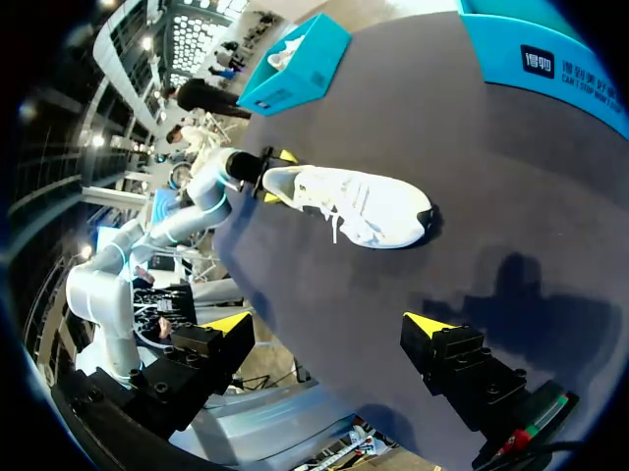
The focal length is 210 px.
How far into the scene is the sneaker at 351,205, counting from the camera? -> 10.6 inches
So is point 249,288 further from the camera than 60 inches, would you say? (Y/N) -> N
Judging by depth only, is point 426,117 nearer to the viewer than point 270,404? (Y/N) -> Y
